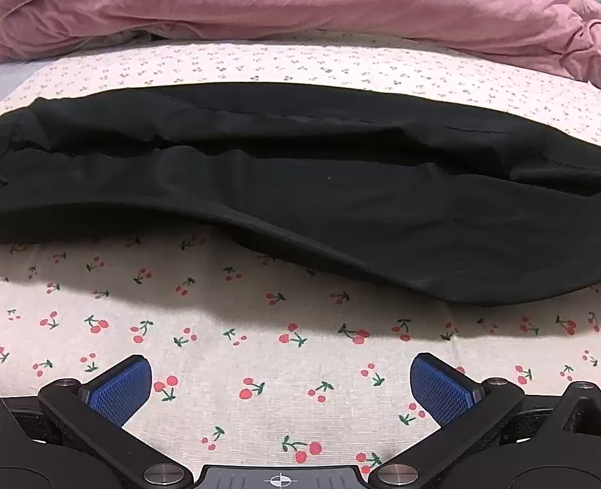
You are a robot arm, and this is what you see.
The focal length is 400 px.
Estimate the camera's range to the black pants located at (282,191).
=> 29.3 cm
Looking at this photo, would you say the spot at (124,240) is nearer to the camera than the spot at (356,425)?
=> no
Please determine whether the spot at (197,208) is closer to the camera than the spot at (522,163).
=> yes
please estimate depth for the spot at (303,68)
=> 54.6 cm
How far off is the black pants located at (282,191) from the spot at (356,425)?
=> 17.6 cm
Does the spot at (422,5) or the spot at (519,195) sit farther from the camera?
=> the spot at (422,5)
